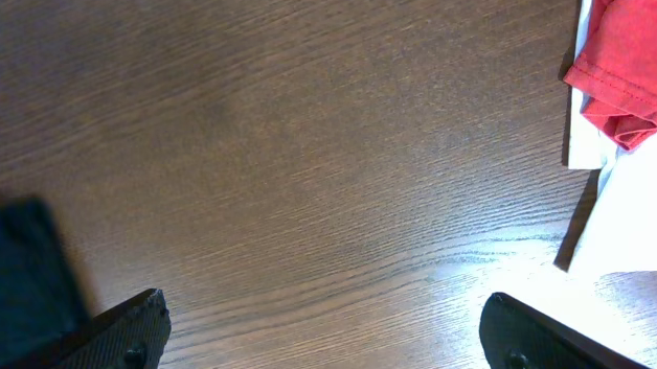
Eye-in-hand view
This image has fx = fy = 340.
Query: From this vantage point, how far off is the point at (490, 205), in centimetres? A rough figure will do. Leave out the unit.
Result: 24
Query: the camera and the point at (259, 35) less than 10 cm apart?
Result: Nope.
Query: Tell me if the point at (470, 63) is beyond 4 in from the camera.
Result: Yep.
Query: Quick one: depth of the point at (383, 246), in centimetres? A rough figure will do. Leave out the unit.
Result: 24
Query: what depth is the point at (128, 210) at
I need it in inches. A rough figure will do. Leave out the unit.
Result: 10
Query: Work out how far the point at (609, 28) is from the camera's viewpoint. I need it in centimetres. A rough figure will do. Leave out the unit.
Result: 21
